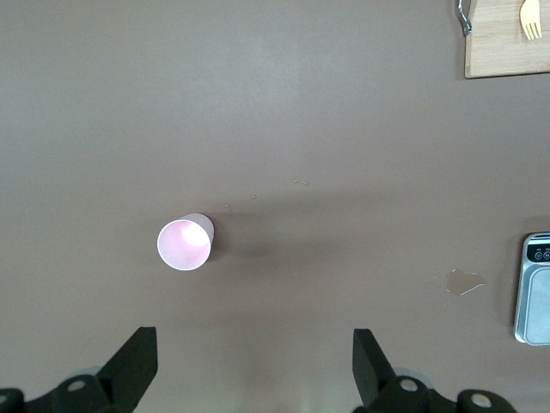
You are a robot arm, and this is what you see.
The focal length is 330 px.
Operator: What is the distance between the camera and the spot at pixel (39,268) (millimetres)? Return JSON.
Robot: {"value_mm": 569}
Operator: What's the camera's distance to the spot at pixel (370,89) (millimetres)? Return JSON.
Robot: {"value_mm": 505}
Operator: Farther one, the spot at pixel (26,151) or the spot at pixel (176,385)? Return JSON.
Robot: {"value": "spot at pixel (176,385)"}
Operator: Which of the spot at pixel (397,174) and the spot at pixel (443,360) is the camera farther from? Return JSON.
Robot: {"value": "spot at pixel (443,360)"}
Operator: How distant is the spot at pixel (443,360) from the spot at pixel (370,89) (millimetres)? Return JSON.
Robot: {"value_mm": 509}
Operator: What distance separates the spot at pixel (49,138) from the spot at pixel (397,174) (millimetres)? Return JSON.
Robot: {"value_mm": 555}
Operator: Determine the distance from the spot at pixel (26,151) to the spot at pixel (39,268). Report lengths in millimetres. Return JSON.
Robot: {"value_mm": 199}
